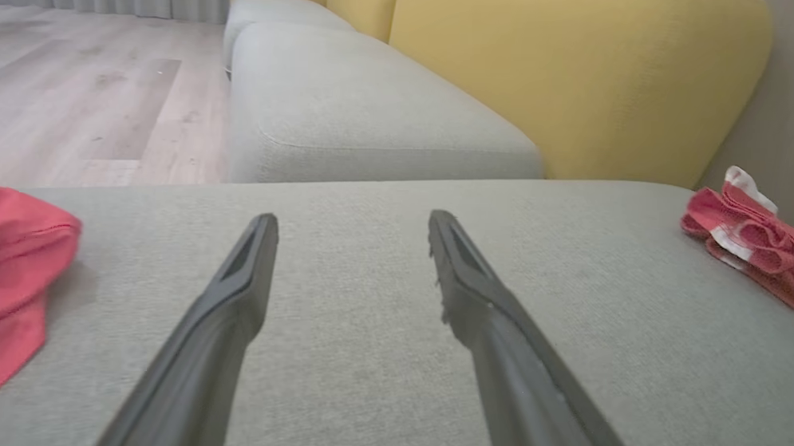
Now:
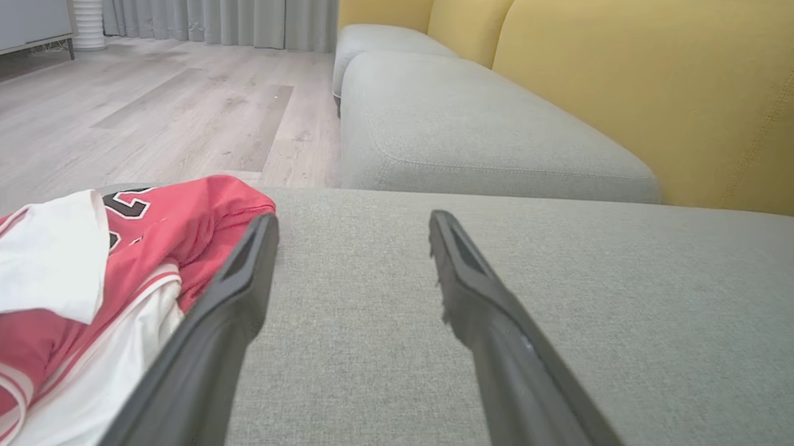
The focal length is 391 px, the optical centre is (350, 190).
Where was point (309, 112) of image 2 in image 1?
[199, 89]
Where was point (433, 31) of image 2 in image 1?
[331, 2]
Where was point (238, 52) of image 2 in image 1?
[115, 21]
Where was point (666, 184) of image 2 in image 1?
[548, 156]
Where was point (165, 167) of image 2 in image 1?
[17, 161]
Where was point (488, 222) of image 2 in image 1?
[369, 216]
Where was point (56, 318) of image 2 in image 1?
out of view
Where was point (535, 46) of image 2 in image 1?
[427, 20]
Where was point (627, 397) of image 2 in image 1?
hidden
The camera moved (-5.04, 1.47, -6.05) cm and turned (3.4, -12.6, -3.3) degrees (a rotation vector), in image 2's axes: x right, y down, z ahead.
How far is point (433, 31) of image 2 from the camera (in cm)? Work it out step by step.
Match in image 1: (331, 2)
Lens distortion: small
With the camera's turn undone = (331, 2) rotated by (-3.4, 12.6, 3.3) degrees = (427, 29)
Disparity in x = 427 − 433 = -6 px, too small to triangulate
Depth ≈ 249.3 cm
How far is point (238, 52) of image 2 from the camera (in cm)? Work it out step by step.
Match in image 1: (115, 21)
Lens distortion: small
With the camera's turn undone = (115, 21) rotated by (-3.4, 12.6, 3.3) degrees = (232, 53)
Disparity in x = 232 − 238 = -6 px, too small to triangulate
Depth ≈ 324.0 cm
